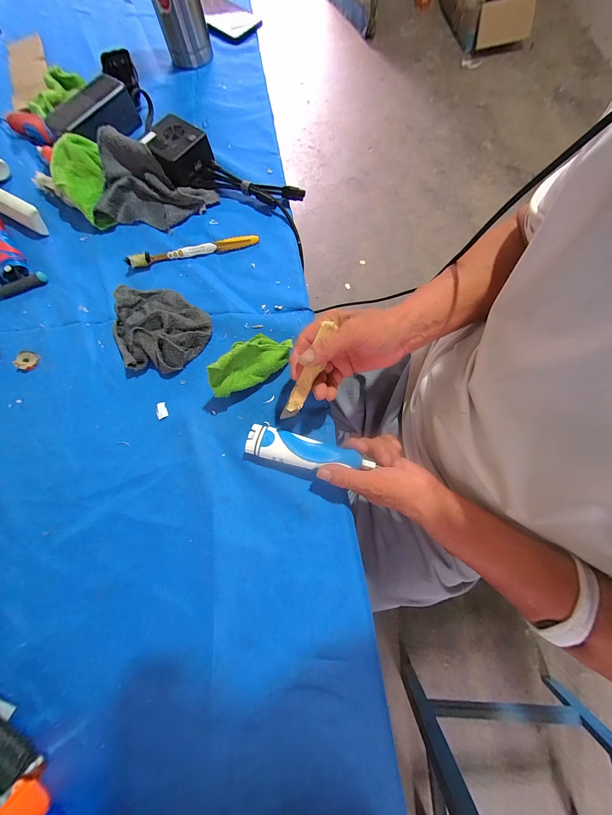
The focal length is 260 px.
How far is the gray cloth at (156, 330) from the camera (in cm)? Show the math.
Edge pixels: (113, 329), (213, 329)
True size across the view: about 13.1 cm
Apparent size = 213 - 113 = 100 px
Depth = focal length * true size / apparent size = 260 * 13.1 / 100 = 34.1 cm
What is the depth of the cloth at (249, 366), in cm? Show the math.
Edge pixels: (208, 379), (292, 346)
True size across the view: about 10.7 cm
Apparent size = sqrt((292 - 208)^2 + (379 - 346)^2) = 90 px
Depth = focal length * true size / apparent size = 260 * 10.7 / 90 = 30.9 cm
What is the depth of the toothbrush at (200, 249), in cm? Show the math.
Edge pixels: (126, 263), (259, 239)
True size across the view: about 19.5 cm
Apparent size = sqrt((259 - 126)^2 + (263 - 239)^2) = 135 px
Depth = focal length * true size / apparent size = 260 * 19.5 / 135 = 37.6 cm
